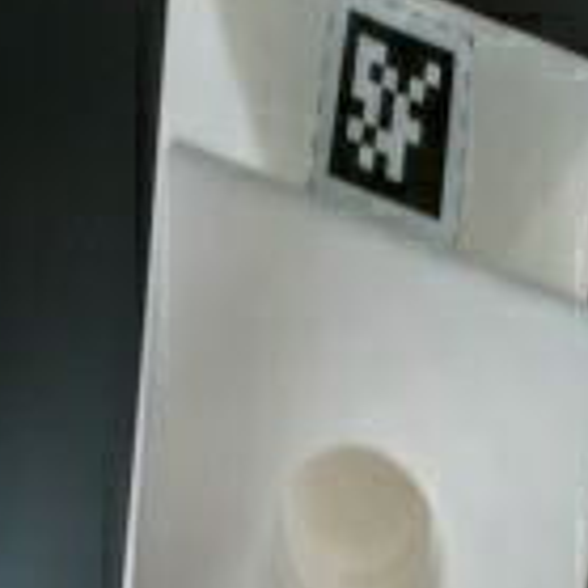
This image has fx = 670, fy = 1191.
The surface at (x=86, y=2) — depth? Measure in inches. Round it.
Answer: The surface at (x=86, y=2) sits about 6 in away.
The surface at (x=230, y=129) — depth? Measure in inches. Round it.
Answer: The surface at (x=230, y=129) sits about 5 in away.
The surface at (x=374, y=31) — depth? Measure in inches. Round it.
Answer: The surface at (x=374, y=31) sits about 5 in away.
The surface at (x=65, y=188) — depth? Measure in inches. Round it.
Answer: The surface at (x=65, y=188) sits about 6 in away.
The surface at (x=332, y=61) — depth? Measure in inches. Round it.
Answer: The surface at (x=332, y=61) sits about 5 in away.
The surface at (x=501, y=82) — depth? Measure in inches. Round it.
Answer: The surface at (x=501, y=82) sits about 5 in away.
